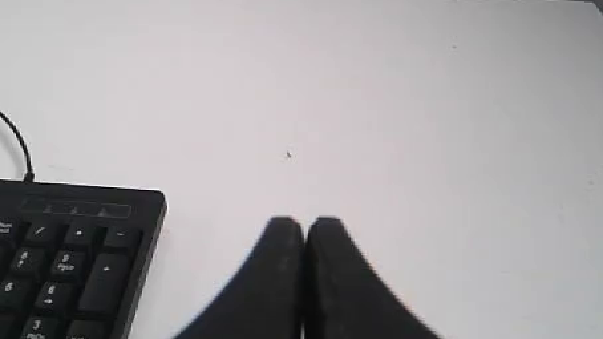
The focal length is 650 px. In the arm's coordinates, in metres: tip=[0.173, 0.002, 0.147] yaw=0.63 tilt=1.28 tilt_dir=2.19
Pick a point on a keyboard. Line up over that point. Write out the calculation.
Keyboard: pixel (7, 282)
Where the gripper would land: below the picture
Error right in the picture ≈ -0.126 m
Error up in the picture ≈ 0.121 m
Picture right, in the arm's axes = (cos(yaw), sin(yaw)) = (cos(0.63), sin(0.63)) = (0.808, 0.589)
Picture up, in the arm's axes = (-sin(yaw), cos(yaw)) = (-0.589, 0.808)
Move = error right × picture right + error up × picture up = -0.126 × (0.808, 0.589) + 0.121 × (-0.589, 0.808) = (-0.173, 0.024) m
Target = tip + move = (0.173, 0.002) + (-0.173, 0.024) = (0.000, 0.026) m
Distance to move = √((-0.173)² + 0.024²) = 0.175 m
Lined up before the move (within 0.02 m)? 0.175 ≥ 0.02, so no
